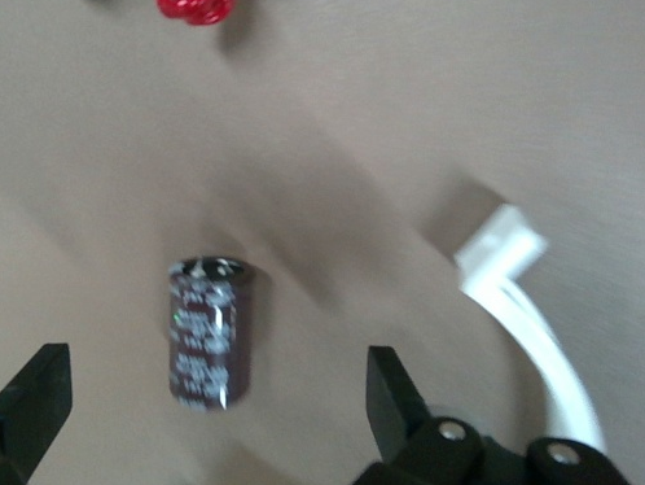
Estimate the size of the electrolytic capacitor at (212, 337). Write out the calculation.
Actual size ≈ 5.2 cm
Edge pixels: (212, 257), (212, 409)
Apparent size = 409 - 257 = 152 px
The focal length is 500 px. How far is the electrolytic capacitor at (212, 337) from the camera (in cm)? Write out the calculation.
Distance = focal length × actual size / apparent size = 500 × 5.2 / 152 = 17.1 cm
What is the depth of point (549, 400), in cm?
16.9
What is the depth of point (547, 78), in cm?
15.0
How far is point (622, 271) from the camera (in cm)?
15.6
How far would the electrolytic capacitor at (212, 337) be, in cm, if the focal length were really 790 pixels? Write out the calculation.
Distance = focal length × actual size / apparent size = 790 × 5.2 / 152 = 27.0 cm
